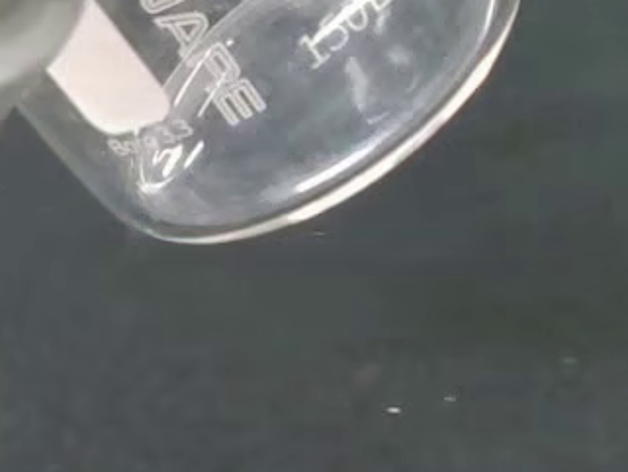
1. From the viewpoint of this shot, is the spot at (132, 386) under 6 inches away? (yes/no)
No
2. Along the viewing direction, how far away is the spot at (402, 320) (inches)? No need to be exact. Leave out the unit.
8
3. Please tell me whether the spot at (511, 435) or the spot at (515, 122) is farther from the camera.
spot at (515, 122)
4. Find the distance between the spot at (36, 284) and the camera. I need it in inches. No need to be exact. Leave out the unit.
10
5. Checking: how far is the spot at (488, 208) from my camera right now (inches)? No need to be exact. Leave out the unit.
9
6. How far does the spot at (132, 386) sit from the spot at (36, 284) (inches)? No need to be exact. Leave out the unit.
2
